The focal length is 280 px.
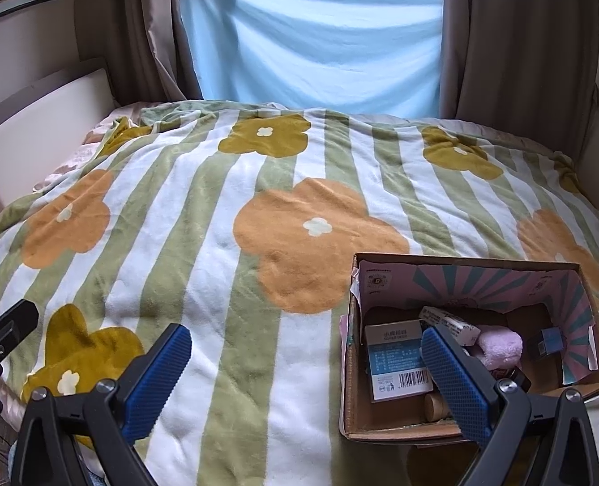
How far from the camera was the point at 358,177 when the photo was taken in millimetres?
570

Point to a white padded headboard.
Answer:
[35,132]

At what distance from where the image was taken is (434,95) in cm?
94.7

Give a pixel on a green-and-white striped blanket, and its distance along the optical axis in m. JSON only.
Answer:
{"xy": [214, 257], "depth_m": 0.413}

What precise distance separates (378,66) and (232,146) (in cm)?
72.4

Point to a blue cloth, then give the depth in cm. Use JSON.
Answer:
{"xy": [313, 42], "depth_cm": 90.1}

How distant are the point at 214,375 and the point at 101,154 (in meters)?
0.71

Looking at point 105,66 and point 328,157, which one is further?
point 105,66

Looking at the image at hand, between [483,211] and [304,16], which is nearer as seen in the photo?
[483,211]

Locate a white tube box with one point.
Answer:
(450, 322)

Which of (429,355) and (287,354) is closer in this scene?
(429,355)

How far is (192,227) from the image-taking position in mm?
453

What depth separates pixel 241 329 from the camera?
0.34 meters

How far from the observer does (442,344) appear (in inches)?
3.55

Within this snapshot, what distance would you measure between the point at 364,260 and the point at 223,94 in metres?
1.15

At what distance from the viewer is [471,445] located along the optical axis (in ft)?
0.63

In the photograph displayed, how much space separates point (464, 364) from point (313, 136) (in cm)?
70.7

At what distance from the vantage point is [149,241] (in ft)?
1.42

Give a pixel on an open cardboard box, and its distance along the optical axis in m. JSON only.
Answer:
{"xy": [393, 425], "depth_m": 0.230}

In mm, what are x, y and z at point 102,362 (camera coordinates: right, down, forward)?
(-283, 168, 291)

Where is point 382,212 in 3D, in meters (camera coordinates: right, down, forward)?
(0.147, -0.054, 0.470)

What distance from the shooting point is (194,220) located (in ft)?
1.52

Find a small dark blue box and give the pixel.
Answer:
(548,342)
